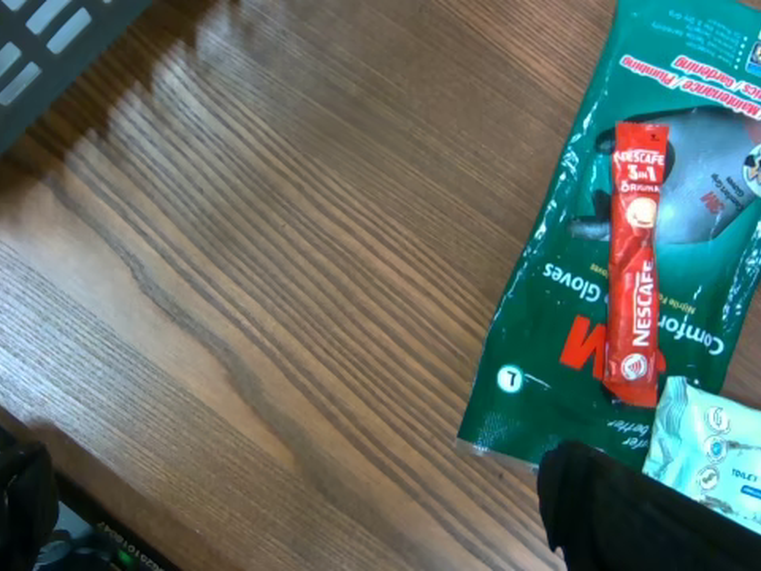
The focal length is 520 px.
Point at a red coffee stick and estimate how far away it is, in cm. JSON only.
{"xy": [641, 140], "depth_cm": 28.4}
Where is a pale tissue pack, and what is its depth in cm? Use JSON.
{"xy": [728, 452], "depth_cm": 26.6}
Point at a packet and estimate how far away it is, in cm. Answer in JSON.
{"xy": [704, 65], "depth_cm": 28.7}
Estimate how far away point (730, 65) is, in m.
0.287
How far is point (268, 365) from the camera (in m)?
0.298
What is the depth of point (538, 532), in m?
0.294
